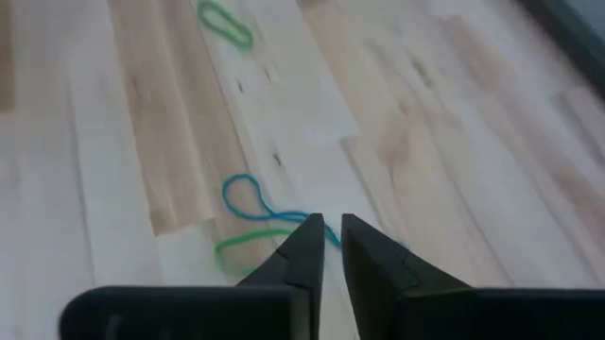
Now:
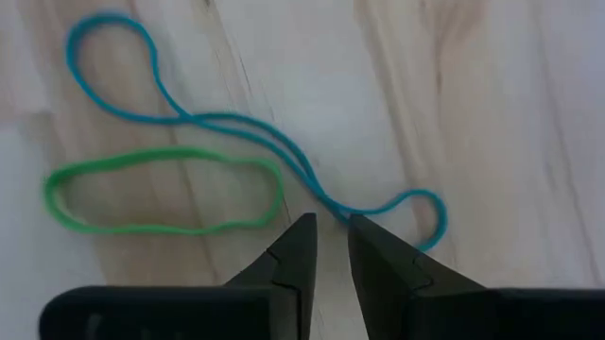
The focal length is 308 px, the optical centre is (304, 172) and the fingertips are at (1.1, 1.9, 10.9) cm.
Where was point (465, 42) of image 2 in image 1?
[404, 168]
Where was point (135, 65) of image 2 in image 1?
[250, 194]
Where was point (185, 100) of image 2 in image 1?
[274, 207]
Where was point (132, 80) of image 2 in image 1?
[249, 201]
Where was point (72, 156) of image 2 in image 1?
[223, 237]
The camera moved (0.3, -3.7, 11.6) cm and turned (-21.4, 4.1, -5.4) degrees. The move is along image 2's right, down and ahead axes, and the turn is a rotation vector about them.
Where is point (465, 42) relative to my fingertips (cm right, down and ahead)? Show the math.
Same point in image 1: (404, 168)
Lens distortion: small
With the camera's turn undone = (404, 168) rotated by (21.4, -4.1, 5.4) degrees = (392, 58)
Disparity in x = 392 - 465 = -73 px
Pixels from centre = 392 - 304 = 88 px
Depth = (focal length * move right - pixels from centre * move ahead) / disparity = (308 * 0.3 - 88 * 11.6) / (-73) = (92.4 - 1020.8) / (-73) = -928.4 / (-73) = 12.7 cm
Right of the camera = (x - centre x) * depth / focal length = (465 - 304) * 12.7 / 308 = 6.6 cm
Down from the camera = (y - centre y) * depth / focal length = (42 - 172) * 12.7 / 308 = -5.4 cm
From the fingertips = (right, down, depth) - fingertips = (6.6, -5.4, 12.7) - (1.1, 1.9, 10.9) = (5.5, -7.3, 1.8) cm
Would the fingertips close on that exact spot? no
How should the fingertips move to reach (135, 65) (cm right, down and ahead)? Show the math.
Same point in image 1: (250, 194)
Lens distortion: small
With the camera's turn undone = (250, 194) rotated by (21.4, -4.1, 5.4) degrees = (227, 69)
Disparity in x = 227 - 135 = 92 px
Pixels from centre = 227 - 304 = -77 px
Depth = (focal length * move right - pixels from centre * move ahead) / disparity = (308 * 0.3 - (-77) * 11.6) / 92 = (92.4 - (-893.2)) / 92 = 985.6 / 92 = 10.7 cm
Right of the camera = (x - centre x) * depth / focal length = (135 - 304) * 10.7 / 308 = -5.9 cm
Down from the camera = (y - centre y) * depth / focal length = (65 - 172) * 10.7 / 308 = -3.7 cm
From the fingertips = (right, down, depth) - fingertips = (-5.9, -3.7, 10.7) - (1.1, 1.9, 10.9) = (-7.0, -5.6, -0.2) cm
Would the fingertips close on that exact spot? no
